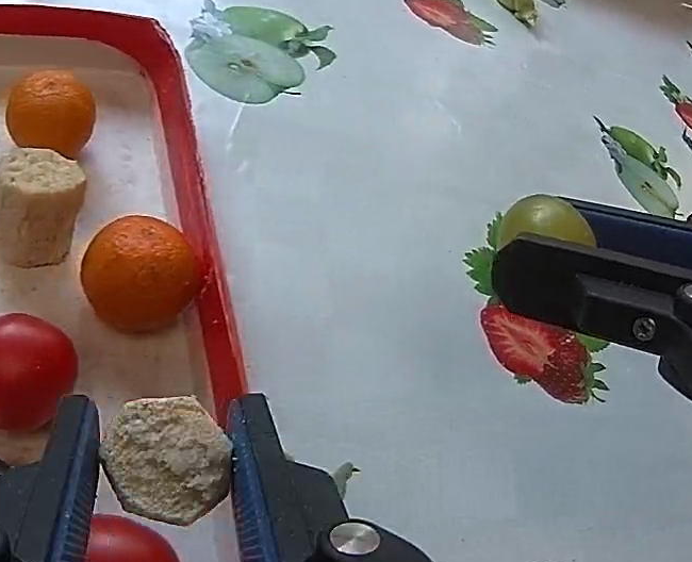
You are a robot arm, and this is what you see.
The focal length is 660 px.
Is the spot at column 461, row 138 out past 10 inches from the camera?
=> yep
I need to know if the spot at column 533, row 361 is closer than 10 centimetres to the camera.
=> nope
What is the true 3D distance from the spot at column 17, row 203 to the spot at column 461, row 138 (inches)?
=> About 9.3 inches, straight-line.
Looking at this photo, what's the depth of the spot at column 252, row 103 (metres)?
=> 0.297 metres.
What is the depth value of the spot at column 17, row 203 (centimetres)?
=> 17.5 centimetres or so.
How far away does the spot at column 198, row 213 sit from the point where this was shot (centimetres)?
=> Around 21.3 centimetres.
